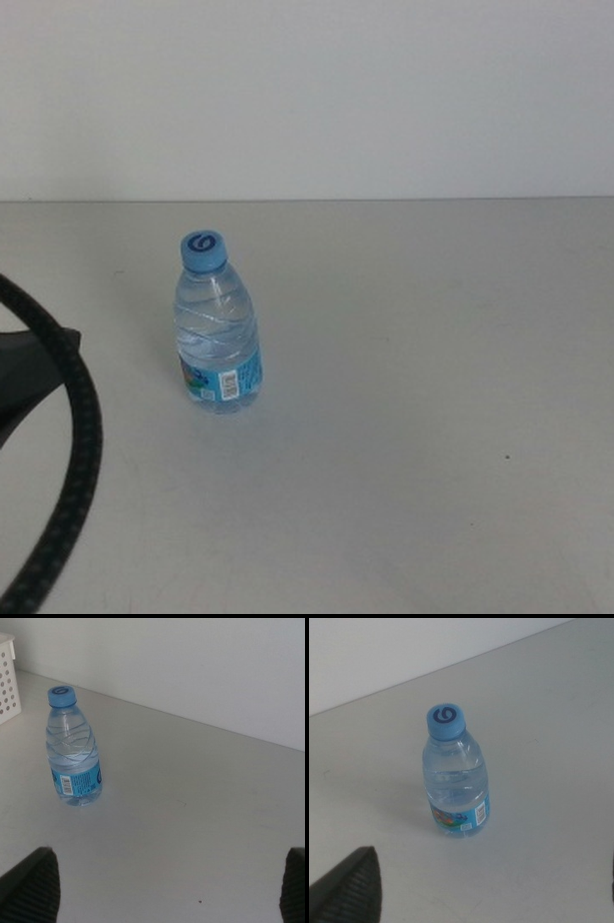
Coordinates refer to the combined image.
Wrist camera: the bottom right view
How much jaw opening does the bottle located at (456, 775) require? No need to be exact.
6 cm

